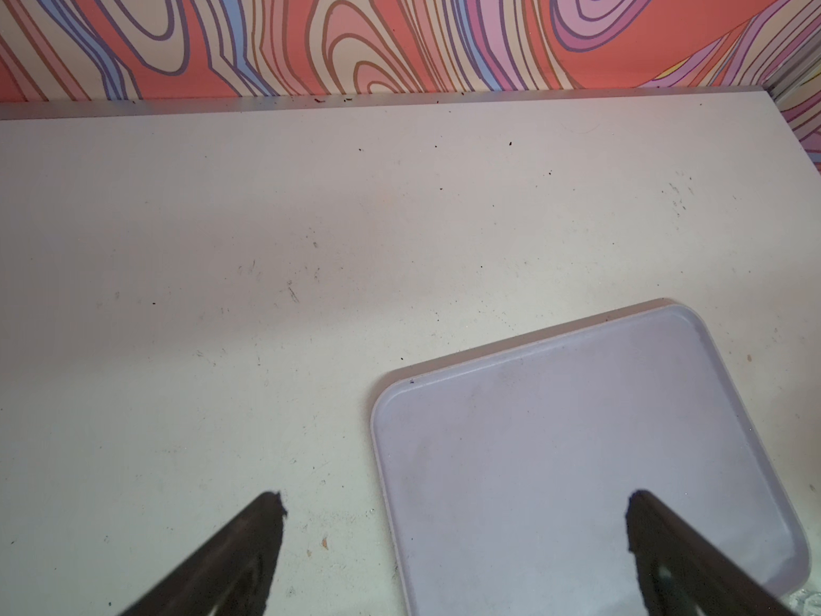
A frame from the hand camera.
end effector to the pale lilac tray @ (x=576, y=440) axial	18.9 centimetres.
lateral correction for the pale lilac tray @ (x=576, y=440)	Right.
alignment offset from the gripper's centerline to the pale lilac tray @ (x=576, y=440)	11.9 centimetres right, 16.6 centimetres down.
